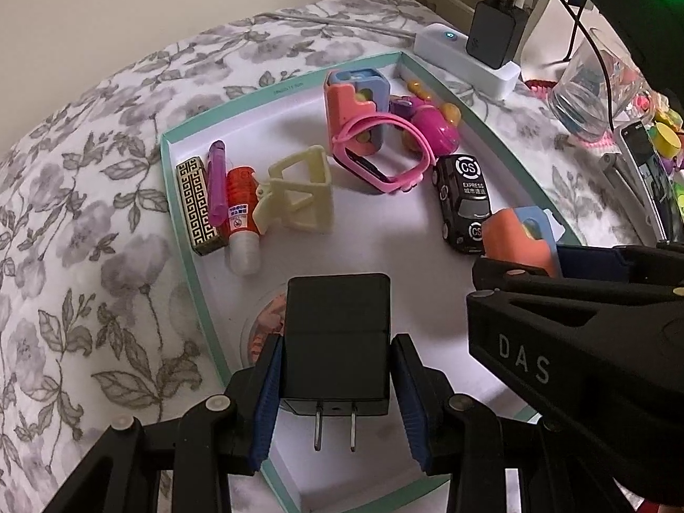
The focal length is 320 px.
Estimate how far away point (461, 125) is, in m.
0.24
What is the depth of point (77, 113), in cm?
30.6
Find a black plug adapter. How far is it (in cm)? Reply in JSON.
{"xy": [335, 365], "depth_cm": 10.6}
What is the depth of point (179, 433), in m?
0.06
